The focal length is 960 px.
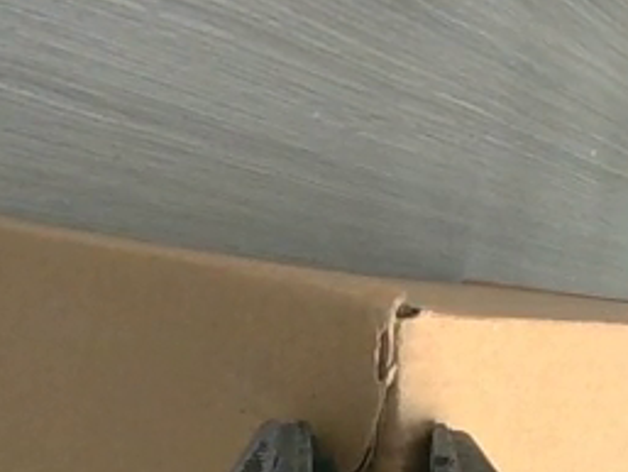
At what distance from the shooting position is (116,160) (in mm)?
320

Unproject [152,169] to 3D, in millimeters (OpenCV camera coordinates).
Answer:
(-53, -21, 330)

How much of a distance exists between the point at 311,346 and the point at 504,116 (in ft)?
1.146

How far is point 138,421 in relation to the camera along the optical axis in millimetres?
179

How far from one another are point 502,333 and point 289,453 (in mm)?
52

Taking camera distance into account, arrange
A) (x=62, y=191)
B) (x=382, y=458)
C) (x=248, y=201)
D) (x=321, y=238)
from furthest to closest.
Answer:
1. (x=321, y=238)
2. (x=248, y=201)
3. (x=62, y=191)
4. (x=382, y=458)

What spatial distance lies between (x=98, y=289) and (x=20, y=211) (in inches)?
4.63

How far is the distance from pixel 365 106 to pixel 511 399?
0.253m

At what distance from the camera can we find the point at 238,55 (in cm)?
35.5

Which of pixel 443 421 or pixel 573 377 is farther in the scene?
pixel 573 377

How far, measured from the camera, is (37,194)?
0.301 meters

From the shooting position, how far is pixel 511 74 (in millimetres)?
479

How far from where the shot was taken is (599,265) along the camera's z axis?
550 millimetres

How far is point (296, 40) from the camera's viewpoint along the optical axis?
37.5 cm

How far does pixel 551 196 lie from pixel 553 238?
0.89 inches

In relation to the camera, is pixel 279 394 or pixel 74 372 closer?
pixel 279 394

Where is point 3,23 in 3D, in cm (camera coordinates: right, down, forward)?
(-9.0, -6.1, 29.3)

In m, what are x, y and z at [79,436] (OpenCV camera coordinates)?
(-0.047, 0.040, 0.192)

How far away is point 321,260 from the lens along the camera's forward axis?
15.31 inches

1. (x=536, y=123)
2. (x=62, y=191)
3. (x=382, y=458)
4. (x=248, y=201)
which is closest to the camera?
(x=382, y=458)

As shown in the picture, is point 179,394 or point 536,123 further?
point 536,123

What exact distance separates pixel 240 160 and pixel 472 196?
14.5cm

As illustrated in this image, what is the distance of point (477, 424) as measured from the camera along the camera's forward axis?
0.515 ft
